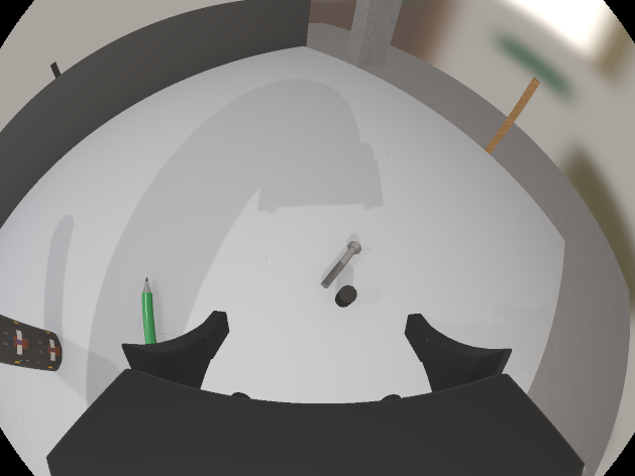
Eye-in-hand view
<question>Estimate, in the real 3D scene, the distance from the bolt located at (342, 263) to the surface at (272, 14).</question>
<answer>66.0 centimetres</answer>
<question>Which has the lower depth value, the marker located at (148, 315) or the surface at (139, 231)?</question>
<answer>The marker located at (148, 315) is closer.</answer>
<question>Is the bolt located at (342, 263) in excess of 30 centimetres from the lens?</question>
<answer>nope</answer>
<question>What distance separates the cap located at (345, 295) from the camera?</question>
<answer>It's roughly 19.2 centimetres from the lens.</answer>
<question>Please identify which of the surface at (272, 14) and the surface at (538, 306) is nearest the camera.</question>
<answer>The closer one is the surface at (538, 306).</answer>
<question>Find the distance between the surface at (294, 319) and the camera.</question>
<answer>20.0 centimetres or so.</answer>
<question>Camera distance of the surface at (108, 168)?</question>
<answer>26.3 centimetres.</answer>
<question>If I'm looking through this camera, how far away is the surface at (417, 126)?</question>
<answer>About 37.1 centimetres.</answer>
